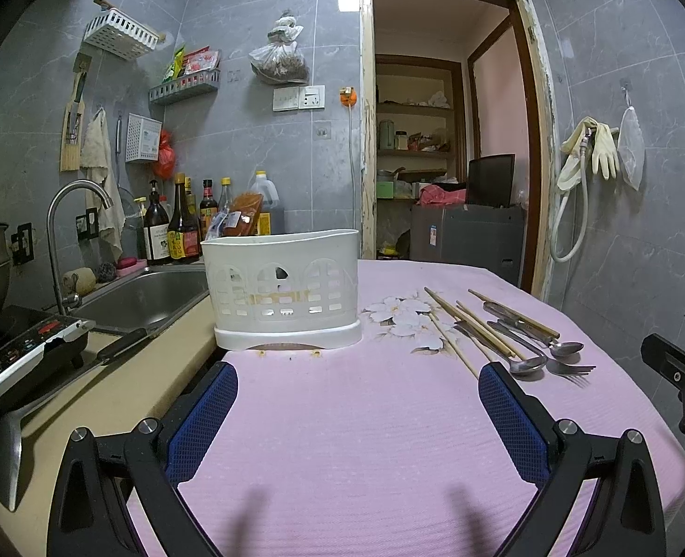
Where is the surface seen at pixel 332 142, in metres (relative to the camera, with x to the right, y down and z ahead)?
(-0.037, -0.436, 0.848)

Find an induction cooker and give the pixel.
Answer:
(23,351)

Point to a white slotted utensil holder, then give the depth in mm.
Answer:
[282, 288], 305 mm

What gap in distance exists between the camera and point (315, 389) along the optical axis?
9.81 inches

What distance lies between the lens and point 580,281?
82.4 centimetres

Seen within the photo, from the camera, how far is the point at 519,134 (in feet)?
3.920

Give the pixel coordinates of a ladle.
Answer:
(9,444)

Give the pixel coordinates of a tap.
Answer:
[51, 229]

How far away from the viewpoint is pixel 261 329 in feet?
1.043

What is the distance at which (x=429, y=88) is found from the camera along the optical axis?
1.897 metres

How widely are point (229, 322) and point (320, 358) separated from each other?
11.9 cm

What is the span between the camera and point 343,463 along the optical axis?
0.164 metres

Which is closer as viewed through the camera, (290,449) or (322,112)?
(290,449)

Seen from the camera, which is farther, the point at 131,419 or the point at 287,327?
the point at 287,327

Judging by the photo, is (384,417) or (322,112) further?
(322,112)

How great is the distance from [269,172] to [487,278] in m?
0.728

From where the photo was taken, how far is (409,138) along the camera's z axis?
2010 millimetres

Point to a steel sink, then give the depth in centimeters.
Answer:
[139, 295], 65.2 centimeters

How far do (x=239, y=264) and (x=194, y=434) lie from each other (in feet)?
0.802

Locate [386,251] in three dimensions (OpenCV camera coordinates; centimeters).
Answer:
(32.9, -20.5, 214.4)

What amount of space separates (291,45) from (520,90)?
3.980 ft

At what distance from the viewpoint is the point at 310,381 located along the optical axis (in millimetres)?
263
